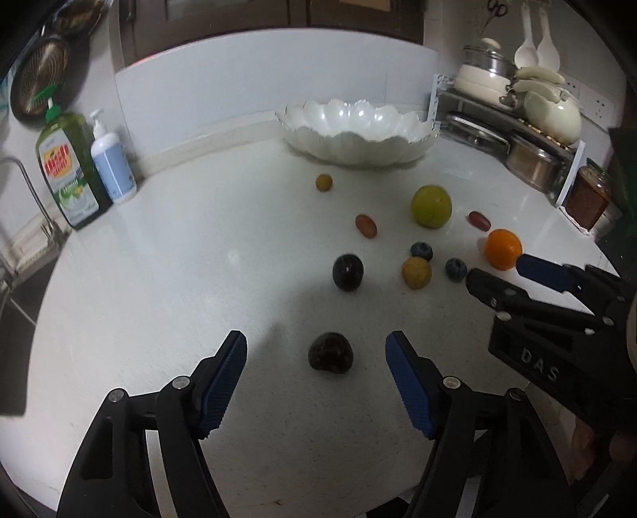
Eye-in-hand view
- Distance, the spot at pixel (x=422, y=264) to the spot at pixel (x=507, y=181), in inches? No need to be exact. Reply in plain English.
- Between the spot at pixel (x=422, y=264) and the spot at pixel (x=507, y=181), the distance is 15 inches.
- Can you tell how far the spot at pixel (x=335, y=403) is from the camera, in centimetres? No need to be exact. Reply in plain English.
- In camera coordinates, the spot at pixel (x=335, y=403) has a depth of 14 centimetres.
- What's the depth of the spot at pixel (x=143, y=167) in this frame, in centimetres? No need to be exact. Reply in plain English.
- The depth of the spot at pixel (x=143, y=167) is 37 centimetres.
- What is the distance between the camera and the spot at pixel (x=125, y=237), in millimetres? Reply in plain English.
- Along the camera's viewing axis, the spot at pixel (x=125, y=237) is 259 millimetres out.
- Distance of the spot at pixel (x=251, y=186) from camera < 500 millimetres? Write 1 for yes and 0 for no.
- 1
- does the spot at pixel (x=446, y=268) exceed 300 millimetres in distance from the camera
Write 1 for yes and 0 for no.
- 0
